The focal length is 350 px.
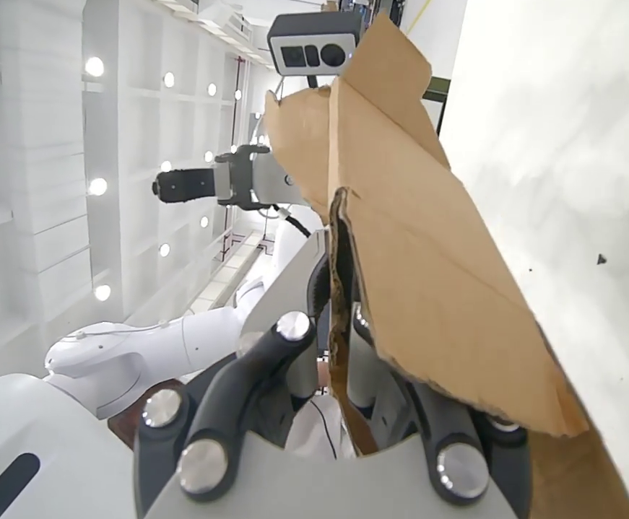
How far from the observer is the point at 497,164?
1.223 ft

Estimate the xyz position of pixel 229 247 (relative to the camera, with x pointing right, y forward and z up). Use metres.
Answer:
(-1.550, 6.538, 0.254)

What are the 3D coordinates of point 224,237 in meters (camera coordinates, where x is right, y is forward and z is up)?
(-1.625, 6.507, 0.437)

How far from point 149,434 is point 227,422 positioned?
0.02 m

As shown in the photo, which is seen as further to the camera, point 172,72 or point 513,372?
point 172,72

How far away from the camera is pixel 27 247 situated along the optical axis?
3.75 meters

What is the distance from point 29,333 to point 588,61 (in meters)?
4.89

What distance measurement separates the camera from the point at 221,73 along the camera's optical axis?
18.611 feet

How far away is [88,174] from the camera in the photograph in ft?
14.16

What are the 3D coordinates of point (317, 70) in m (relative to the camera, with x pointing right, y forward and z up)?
(0.001, 0.242, 0.140)

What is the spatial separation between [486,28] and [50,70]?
4.62 metres

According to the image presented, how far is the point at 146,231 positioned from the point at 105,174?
0.94m

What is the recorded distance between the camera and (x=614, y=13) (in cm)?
19.7

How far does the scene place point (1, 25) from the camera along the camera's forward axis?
3.14 m

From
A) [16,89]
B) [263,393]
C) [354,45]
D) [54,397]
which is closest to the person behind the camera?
[263,393]

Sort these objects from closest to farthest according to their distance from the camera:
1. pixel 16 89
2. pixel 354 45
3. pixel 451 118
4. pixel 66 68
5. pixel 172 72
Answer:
1. pixel 354 45
2. pixel 451 118
3. pixel 16 89
4. pixel 66 68
5. pixel 172 72

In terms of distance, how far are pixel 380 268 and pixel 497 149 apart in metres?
0.37

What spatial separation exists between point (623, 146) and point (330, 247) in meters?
0.23

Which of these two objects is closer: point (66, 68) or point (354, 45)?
point (354, 45)

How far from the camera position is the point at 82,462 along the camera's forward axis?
1.223 feet

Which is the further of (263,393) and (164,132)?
(164,132)

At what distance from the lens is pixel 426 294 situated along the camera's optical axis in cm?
8.5

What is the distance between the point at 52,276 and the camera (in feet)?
12.99
